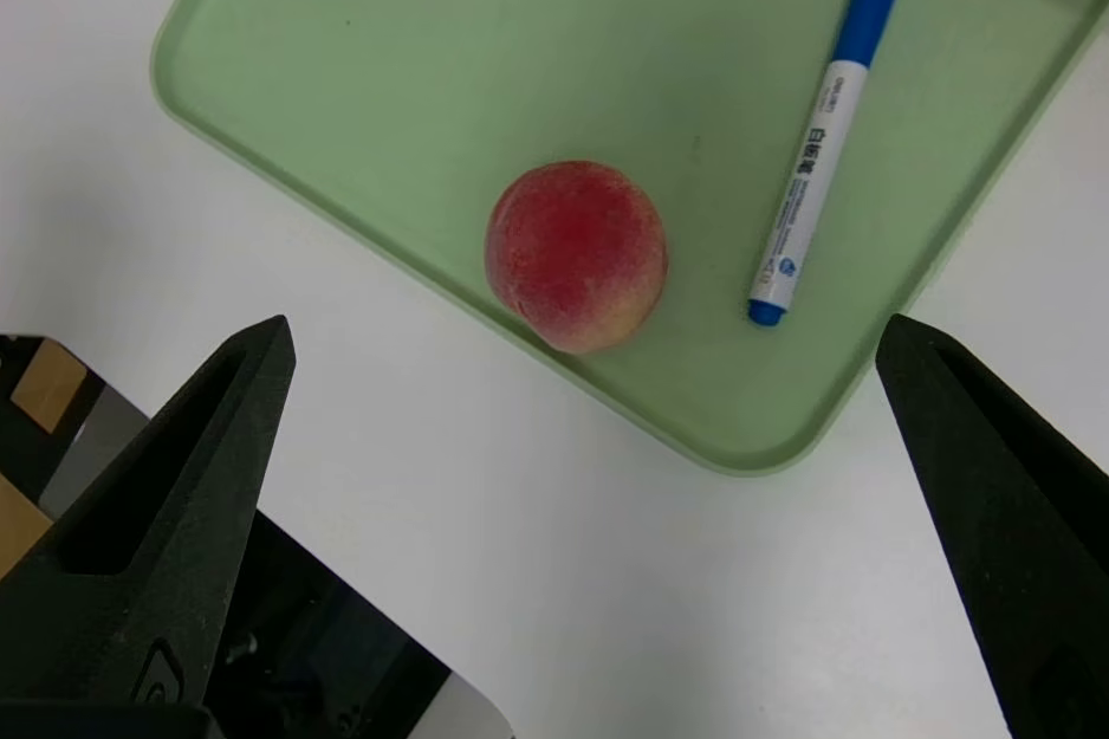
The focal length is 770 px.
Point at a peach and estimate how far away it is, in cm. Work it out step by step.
Position in the image: (576, 248)
Opposite edges: (507, 188), (648, 315)
Apparent span = sqrt((648 - 507)**2 + (315 - 188)**2) = 190 px
Actual span ~ 7.2 cm
Depth = focal length * actual span / apparent span = 770 * 7.2 / 190 = 29.2 cm
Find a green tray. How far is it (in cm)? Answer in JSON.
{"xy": [397, 71], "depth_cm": 37.2}
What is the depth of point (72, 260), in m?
0.425
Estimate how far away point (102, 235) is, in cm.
42.0
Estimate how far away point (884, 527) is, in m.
0.306
